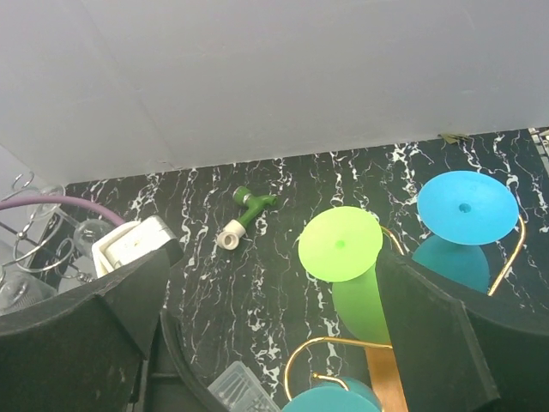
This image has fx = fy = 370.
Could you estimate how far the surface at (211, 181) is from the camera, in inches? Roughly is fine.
34 in
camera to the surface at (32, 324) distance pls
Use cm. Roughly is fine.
7 cm
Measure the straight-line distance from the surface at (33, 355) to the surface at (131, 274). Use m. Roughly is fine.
0.05 m
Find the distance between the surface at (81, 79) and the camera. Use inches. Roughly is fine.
29 in
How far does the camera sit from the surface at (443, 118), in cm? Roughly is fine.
74 cm
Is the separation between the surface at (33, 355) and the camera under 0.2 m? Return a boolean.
True
